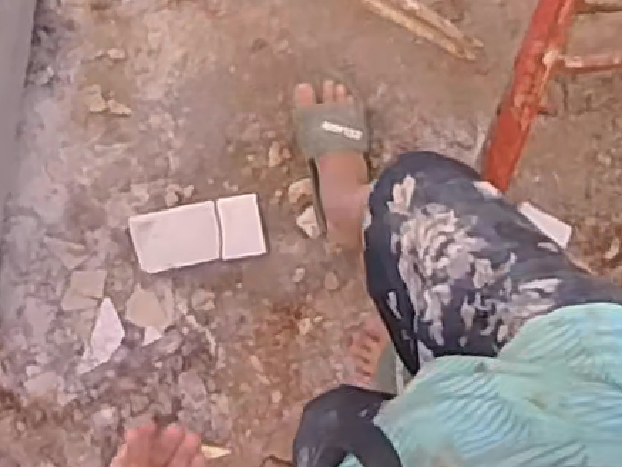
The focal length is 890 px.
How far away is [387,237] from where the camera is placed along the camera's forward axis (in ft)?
2.676

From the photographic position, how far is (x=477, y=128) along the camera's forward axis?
54.83 inches

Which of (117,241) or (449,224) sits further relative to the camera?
(117,241)

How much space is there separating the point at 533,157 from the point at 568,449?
1061 millimetres

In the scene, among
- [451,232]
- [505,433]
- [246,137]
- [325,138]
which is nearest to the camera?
[505,433]

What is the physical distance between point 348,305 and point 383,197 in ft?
1.949

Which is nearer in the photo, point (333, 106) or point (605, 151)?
point (333, 106)

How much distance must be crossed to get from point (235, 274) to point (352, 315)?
21.2 centimetres

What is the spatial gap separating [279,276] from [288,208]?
0.373ft

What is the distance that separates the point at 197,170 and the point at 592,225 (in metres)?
0.672

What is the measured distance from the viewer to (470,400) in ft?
1.904

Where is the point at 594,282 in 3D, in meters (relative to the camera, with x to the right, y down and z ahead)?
(0.208, 0.036, 0.643)

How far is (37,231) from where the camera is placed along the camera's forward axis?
1430 mm

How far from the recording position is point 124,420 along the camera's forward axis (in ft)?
4.992

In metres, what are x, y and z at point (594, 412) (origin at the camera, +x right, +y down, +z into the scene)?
(0.176, 0.111, 0.545)

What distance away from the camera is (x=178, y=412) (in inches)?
60.36

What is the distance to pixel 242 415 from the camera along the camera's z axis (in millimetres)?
1525

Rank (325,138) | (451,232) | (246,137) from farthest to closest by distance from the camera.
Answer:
(246,137)
(325,138)
(451,232)

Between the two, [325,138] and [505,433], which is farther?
[325,138]

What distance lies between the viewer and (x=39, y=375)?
1.515 meters

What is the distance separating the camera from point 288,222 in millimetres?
1440

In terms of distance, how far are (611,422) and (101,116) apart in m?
1.038

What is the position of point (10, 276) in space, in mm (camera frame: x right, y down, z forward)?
(-486, 70, 1460)
